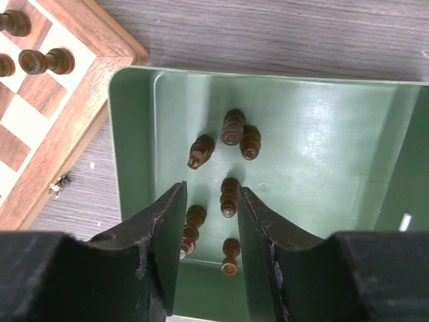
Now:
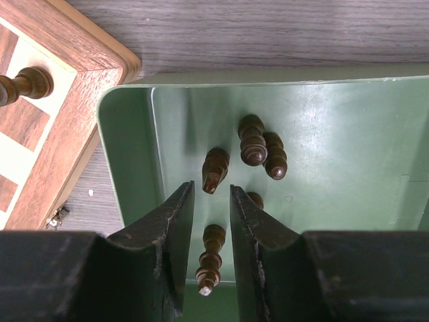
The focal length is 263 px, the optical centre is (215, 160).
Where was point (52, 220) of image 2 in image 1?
[55, 185]
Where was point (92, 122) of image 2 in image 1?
[102, 99]
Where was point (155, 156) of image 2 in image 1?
[152, 137]
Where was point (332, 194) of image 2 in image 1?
[302, 187]
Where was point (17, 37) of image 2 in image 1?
[51, 23]
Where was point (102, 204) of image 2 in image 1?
[100, 177]
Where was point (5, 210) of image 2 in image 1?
[16, 171]
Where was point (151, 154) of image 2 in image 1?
[148, 134]
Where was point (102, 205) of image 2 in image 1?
[100, 178]
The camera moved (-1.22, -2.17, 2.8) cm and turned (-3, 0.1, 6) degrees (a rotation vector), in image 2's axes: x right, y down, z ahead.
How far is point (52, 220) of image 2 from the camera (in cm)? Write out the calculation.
Match in image 1: (55, 185)
Lens distortion: small
Corrected for the turn = (55, 185) rotated by (3, -0.1, -6) degrees = (58, 188)
Shift in y = 188 - 220 = -32 px
Pixels from centre = 188 - 160 = 28 px
Depth = (focal length · move down - pixels from centre · move ahead) / shift = (263 · (-2.17) - 28 · 2.8) / (-32) = (-570.71 - 78.4) / (-32) = -649.11 / (-32) = 20.3 cm
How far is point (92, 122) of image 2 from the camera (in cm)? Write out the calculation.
Match in image 1: (102, 99)
Lens distortion: small
Corrected for the turn = (102, 99) rotated by (3, -0.1, -6) degrees = (93, 97)
Shift in y = 97 - 122 = -25 px
Pixels from centre = 97 - 160 = -63 px
Depth = (focal length · move down - pixels from centre · move ahead) / shift = (263 · (-2.17) - (-63) · 2.8) / (-25) = (-570.71 - (-176.4)) / (-25) = -394.31 / (-25) = 15.8 cm
